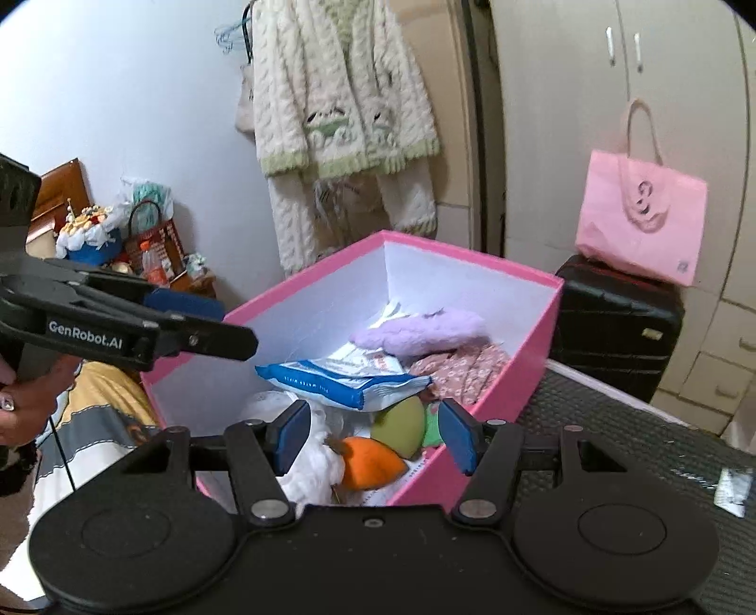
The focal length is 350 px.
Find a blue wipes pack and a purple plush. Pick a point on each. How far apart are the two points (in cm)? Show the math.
Blue wipes pack: at (340, 381), depth ≈ 25.2 cm
Purple plush: at (420, 328), depth ≈ 31.1 cm
Difference in the image plane ≈ 7.5 cm
Depth difference = 31.1 − 25.2 = 5.9 cm
Straight-line distance = √(difference in the image plane² + depth difference²) = √(7.5² + 5.9²) = 9.5 cm
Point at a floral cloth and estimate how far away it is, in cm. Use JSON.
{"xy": [463, 369], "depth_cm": 29.0}
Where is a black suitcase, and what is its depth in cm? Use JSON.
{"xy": [619, 317], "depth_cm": 65.3}
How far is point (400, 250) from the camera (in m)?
0.37
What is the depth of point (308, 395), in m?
0.26
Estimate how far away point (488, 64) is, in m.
0.88
